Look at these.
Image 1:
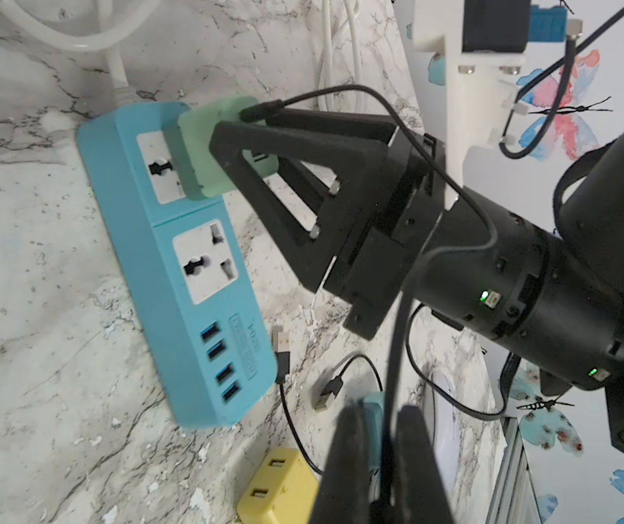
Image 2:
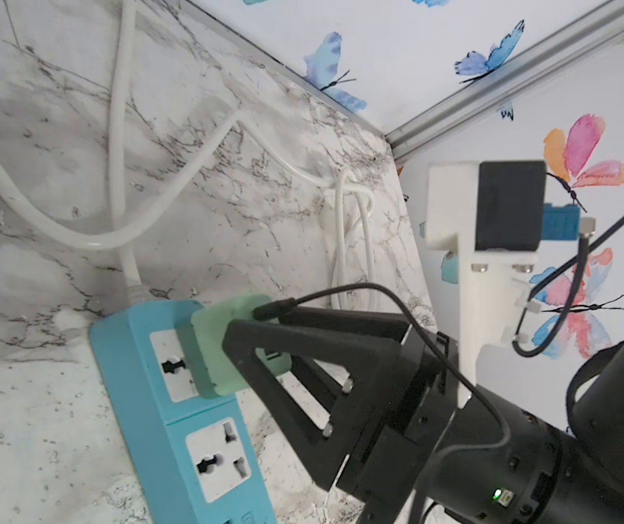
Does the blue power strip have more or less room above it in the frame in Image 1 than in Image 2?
less
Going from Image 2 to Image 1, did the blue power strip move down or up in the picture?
up
